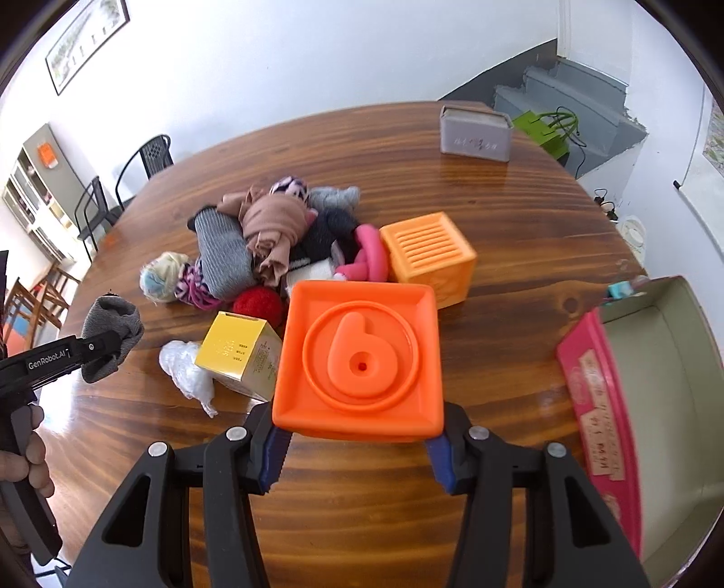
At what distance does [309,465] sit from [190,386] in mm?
103

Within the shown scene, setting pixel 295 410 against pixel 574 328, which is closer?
pixel 295 410

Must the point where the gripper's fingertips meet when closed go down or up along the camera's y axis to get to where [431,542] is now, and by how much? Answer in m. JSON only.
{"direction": "down", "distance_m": 0.110}

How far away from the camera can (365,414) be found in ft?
0.255

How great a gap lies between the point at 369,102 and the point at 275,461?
192.5 cm

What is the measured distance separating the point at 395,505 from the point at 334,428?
0.381 feet

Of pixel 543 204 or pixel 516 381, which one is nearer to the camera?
pixel 516 381

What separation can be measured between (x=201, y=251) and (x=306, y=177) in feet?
0.720

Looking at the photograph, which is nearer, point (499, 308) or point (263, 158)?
point (499, 308)

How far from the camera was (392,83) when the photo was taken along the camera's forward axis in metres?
1.293

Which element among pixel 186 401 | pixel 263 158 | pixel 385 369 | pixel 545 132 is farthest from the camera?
pixel 545 132

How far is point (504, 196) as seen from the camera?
0.284 metres

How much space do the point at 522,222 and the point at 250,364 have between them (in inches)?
11.69

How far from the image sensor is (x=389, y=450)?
0.164 meters

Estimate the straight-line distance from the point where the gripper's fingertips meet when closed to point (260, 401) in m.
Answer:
0.107

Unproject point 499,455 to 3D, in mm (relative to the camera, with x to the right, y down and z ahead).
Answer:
(41, 42, 63)

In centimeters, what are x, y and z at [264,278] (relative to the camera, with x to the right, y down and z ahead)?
(-7.3, -2.4, 21.2)

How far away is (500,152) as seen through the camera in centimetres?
32.0

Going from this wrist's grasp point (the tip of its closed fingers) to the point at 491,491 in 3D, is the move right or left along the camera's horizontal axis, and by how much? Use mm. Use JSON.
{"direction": "right", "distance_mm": 32}

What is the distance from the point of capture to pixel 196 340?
24.0 centimetres

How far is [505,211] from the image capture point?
270 millimetres

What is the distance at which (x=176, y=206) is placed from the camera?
1.389ft

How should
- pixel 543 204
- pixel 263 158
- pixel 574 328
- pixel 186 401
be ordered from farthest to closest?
pixel 263 158 → pixel 543 204 → pixel 186 401 → pixel 574 328

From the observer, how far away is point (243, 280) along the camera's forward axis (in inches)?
7.94

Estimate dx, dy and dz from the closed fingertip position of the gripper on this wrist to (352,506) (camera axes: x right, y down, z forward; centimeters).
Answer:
(-0.3, 9.1, 1.7)

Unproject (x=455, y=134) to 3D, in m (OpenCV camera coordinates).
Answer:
(0.143, -0.251, 0.324)

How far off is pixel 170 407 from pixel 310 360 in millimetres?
212
